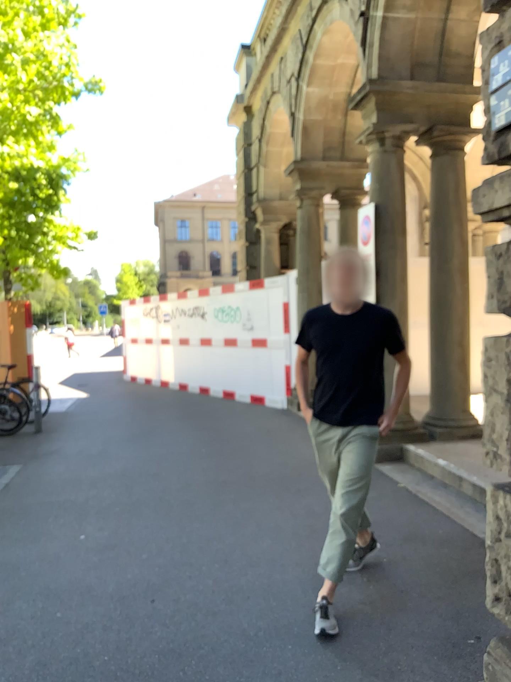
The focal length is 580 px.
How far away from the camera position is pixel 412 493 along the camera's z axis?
4598mm

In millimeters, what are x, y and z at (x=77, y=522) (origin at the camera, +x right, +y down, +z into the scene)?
(-1341, 1368, 4301)

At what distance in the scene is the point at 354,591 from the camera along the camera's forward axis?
9.92 feet

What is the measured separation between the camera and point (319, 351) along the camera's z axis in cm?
297

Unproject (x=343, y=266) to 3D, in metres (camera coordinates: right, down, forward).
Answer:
(0.43, -0.36, 2.83)

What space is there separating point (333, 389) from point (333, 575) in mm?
887

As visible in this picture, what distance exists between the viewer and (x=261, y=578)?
325cm

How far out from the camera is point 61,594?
125 inches

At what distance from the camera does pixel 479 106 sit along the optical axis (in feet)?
6.12

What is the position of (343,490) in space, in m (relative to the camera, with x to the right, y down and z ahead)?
(0.43, 0.74, 2.83)

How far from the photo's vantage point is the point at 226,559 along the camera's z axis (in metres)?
3.54

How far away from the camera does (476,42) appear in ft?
6.15

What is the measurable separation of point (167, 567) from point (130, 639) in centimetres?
76

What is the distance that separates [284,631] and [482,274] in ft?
6.11

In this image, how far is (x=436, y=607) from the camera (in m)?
2.87

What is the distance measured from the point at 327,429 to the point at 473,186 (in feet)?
4.75

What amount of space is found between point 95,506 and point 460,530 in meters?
2.79
